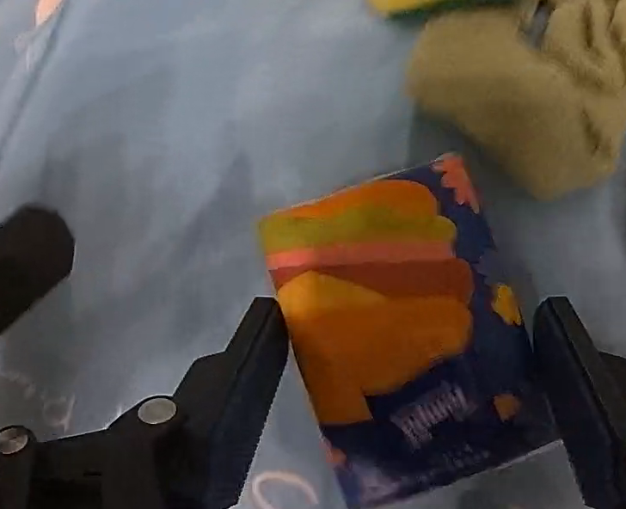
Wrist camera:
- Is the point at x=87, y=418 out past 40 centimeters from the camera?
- No
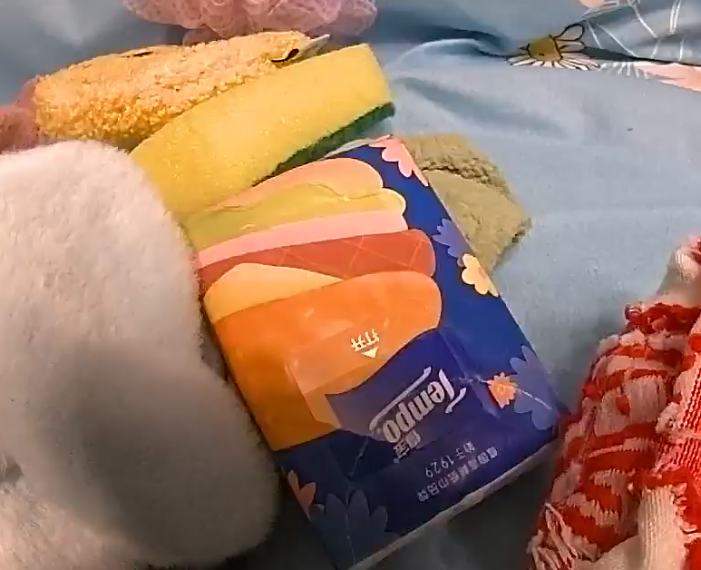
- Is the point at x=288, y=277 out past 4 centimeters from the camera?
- Yes
